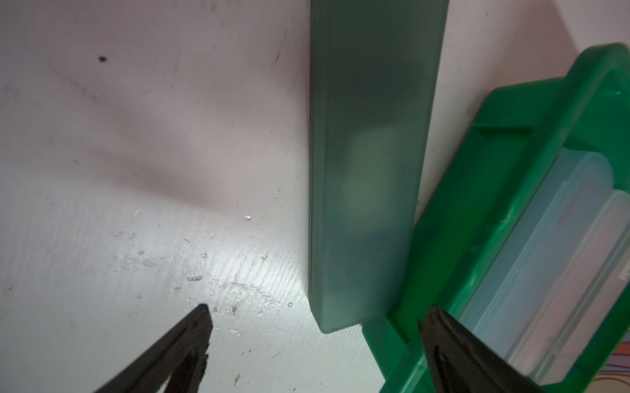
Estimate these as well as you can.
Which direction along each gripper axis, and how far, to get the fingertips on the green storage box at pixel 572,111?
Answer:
You'd move 5.3 in right, 2.8 in up and 2.3 in forward.
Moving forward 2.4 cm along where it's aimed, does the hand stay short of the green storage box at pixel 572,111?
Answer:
Yep.
